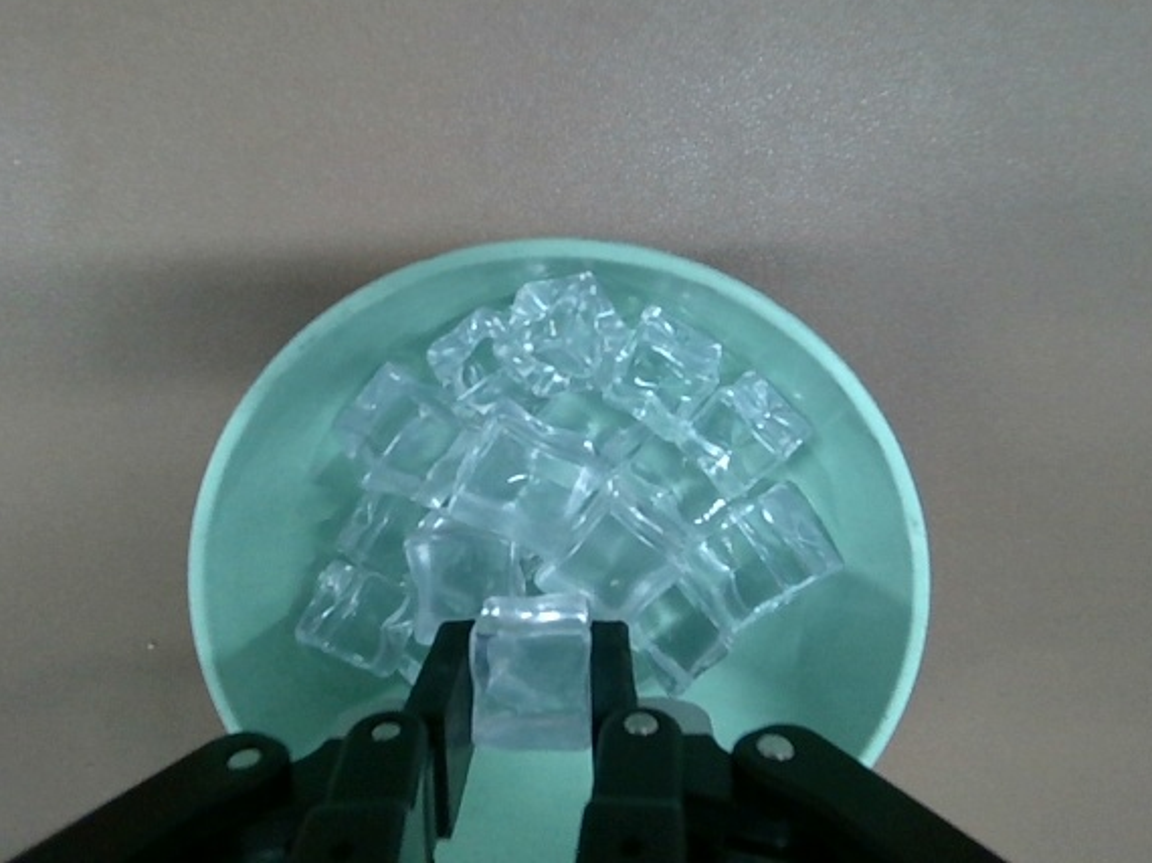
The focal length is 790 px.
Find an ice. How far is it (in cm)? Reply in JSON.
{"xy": [532, 641], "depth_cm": 14.6}
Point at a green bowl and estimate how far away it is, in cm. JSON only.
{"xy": [829, 661], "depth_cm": 15.9}
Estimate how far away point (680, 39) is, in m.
0.172
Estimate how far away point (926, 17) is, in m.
0.171
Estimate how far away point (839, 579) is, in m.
0.158
